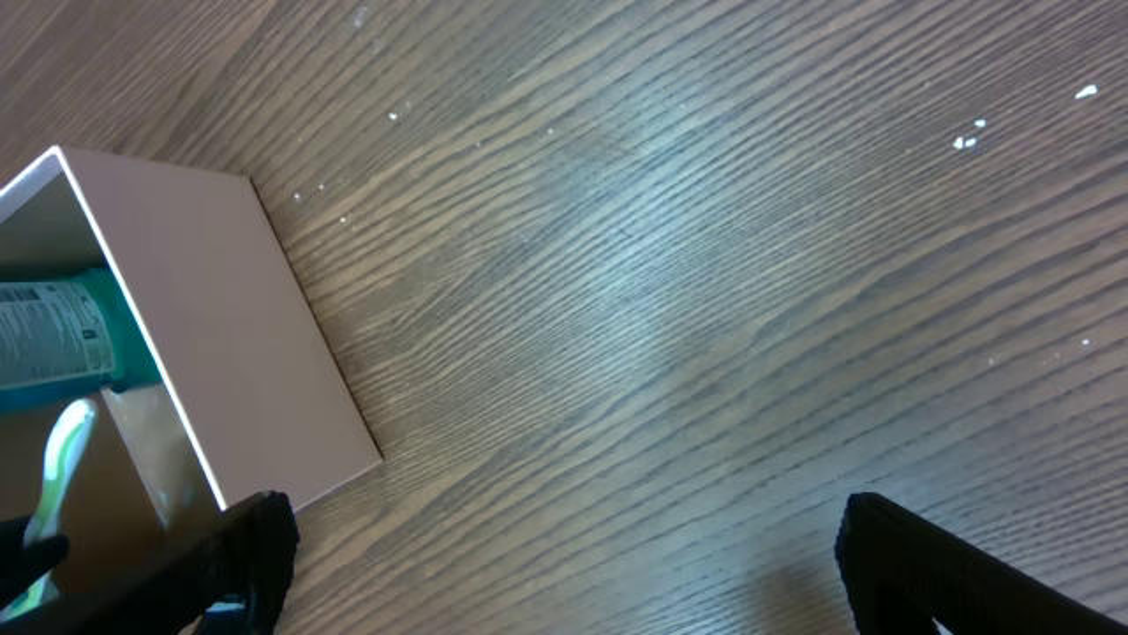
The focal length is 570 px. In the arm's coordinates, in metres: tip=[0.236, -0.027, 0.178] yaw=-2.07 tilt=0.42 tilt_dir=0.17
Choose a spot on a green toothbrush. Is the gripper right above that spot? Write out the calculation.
Green toothbrush: pixel (67, 438)
Going straight down, the gripper lands at: (664, 348)
Offset right in the image ≈ -0.239 m
Offset up in the image ≈ -0.034 m
Image right, in the arm's axes = (cos(yaw), sin(yaw)) = (cos(-2.07), sin(-2.07)) = (-0.479, -0.878)
Image up, in the arm's axes = (-sin(yaw), cos(yaw)) = (0.878, -0.479)
Move = offset right × image right + offset up × image up = -0.239 × (-0.479, -0.878) + (-0.034) × (0.878, -0.479) = (0.085, 0.226) m
Target = tip + move = (0.236, -0.027) + (0.085, 0.226) = (0.321, 0.199) m
Length of the move = √(0.085² + 0.226²) = 0.241 m
Lined up (within 0.02 m)? 0.241 ≥ 0.02, so no
